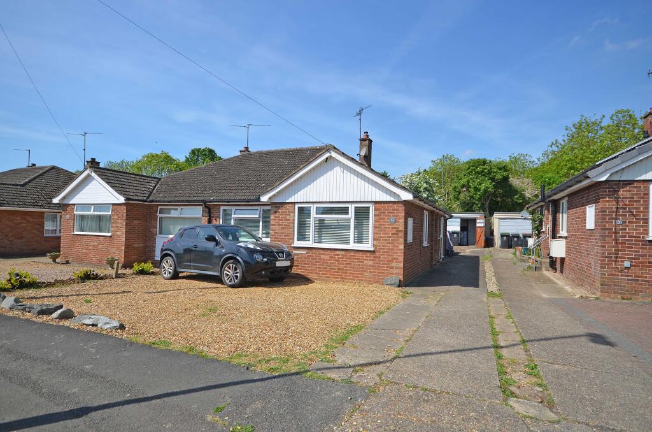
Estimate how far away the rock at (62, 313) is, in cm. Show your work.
Opposite edges: (50, 316), (74, 314)
Actual size: about 38.8 cm
Apparent size = sqrt((74 - 50)^2 + (316 - 314)^2) = 24 px
Focal length: about 330 px
Distance = focal length * actual size / apparent size = 330 * 38.8 / 24 = 533.5 cm
